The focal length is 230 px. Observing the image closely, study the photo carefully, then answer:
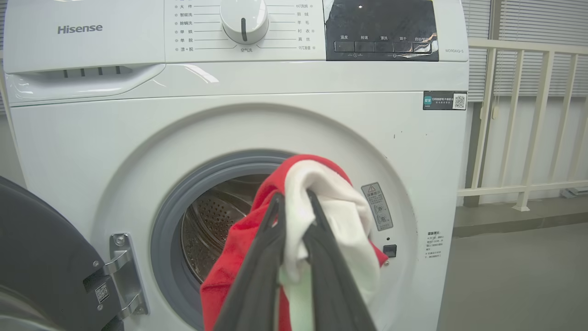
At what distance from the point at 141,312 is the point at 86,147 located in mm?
254

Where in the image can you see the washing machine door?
[41, 258]

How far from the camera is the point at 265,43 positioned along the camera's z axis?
0.25 m

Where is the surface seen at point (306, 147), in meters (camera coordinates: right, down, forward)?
(0.018, -0.018, 0.297)

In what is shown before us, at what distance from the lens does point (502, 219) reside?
1.19 metres

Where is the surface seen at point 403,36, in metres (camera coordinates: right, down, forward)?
(0.137, -0.155, 0.271)

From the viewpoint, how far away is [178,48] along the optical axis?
244mm

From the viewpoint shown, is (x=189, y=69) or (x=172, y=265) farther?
(x=172, y=265)

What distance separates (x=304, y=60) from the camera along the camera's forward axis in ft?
0.86

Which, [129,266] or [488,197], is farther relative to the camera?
[488,197]

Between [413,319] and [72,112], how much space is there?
56.8 centimetres

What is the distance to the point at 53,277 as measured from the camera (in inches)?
7.89

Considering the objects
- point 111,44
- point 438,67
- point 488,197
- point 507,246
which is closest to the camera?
point 111,44

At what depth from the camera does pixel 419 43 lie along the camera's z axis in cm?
27.5

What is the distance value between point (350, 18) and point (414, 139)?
173 mm

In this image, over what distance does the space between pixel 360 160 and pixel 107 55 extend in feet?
1.08

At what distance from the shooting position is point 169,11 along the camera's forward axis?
0.24 metres

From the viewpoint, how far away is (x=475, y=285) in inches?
33.14
